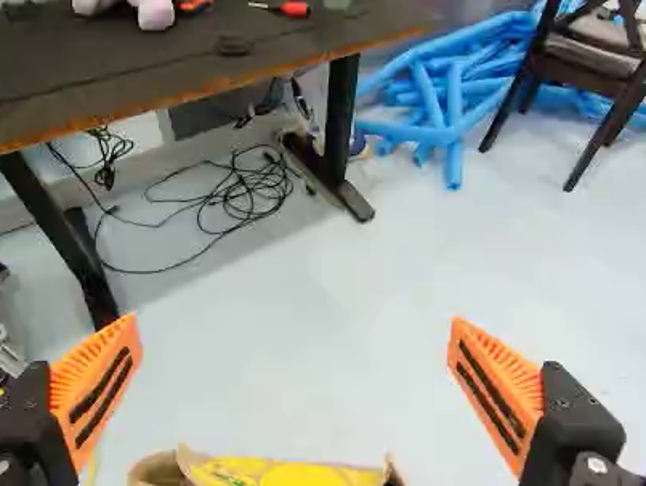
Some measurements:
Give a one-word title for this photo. Workshop
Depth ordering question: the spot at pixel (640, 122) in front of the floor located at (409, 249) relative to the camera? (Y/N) N
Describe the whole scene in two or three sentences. Two orange gripper fingers with black strips reach in from the lower corners above a pale floor, with something yellow in an open cardboard box at the bottom edge. A dark-topped table stands at the upper left with tangled black cables on the floor beneath it. A pile of blue foam-like tubes and a dark wooden chair are at the upper right.
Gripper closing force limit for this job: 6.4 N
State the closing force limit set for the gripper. 6.4 N
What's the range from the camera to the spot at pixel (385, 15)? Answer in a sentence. The spot at pixel (385, 15) sits about 0.89 m away.
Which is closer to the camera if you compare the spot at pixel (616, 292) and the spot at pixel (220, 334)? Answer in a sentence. The spot at pixel (220, 334) is closer.
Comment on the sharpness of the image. The image is slightly soft, but the main objects are still easy to make out.
